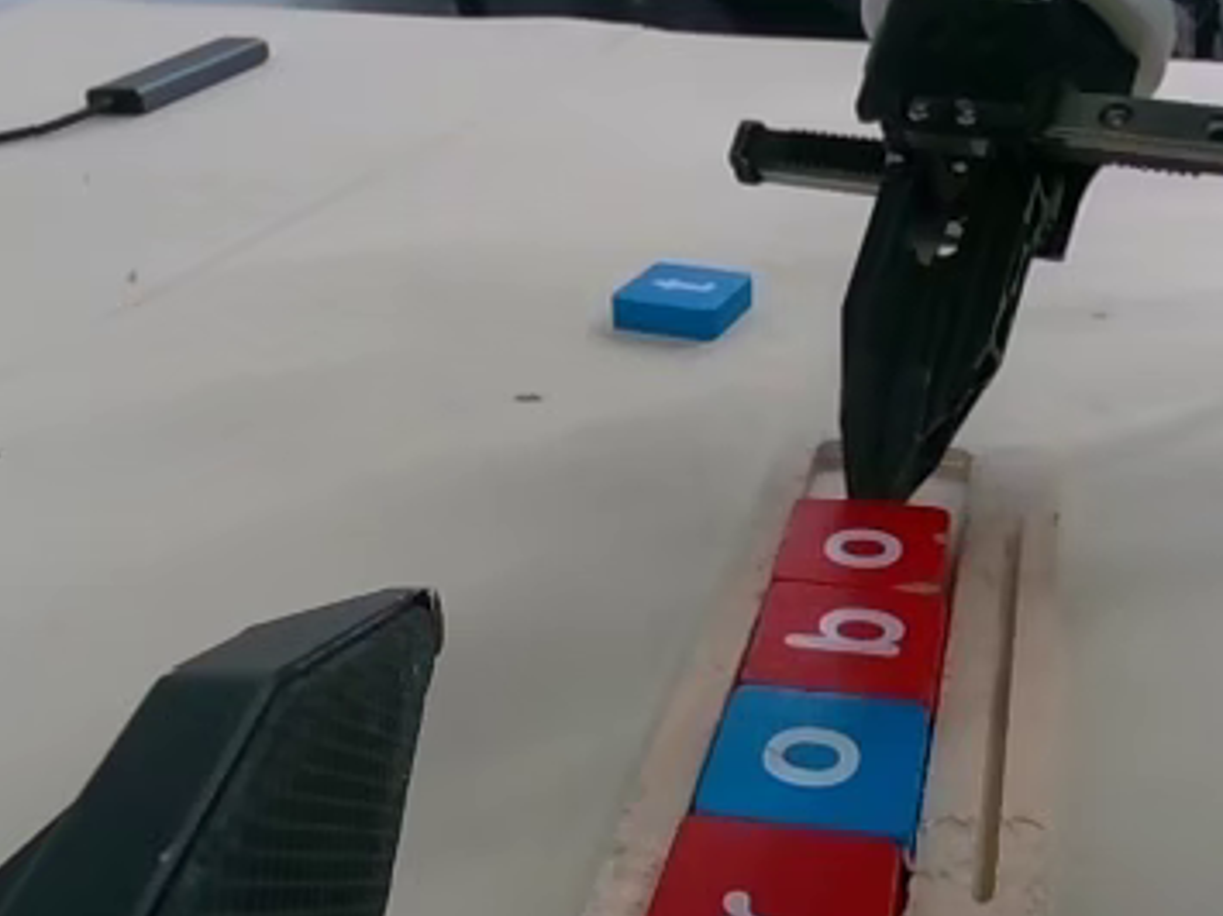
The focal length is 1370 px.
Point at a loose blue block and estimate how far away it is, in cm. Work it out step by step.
Position in the image: (683, 304)
Opposite edges: (611, 301), (749, 301)
Apparent size = 749 - 611 = 138 px
Physical size ≈ 4.2 cm
Distance = focal length · physical size / apparent size = 1370 · 4.2 / 138 = 41.7 cm
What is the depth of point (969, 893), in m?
0.21
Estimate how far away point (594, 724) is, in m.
0.25
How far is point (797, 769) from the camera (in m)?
0.22
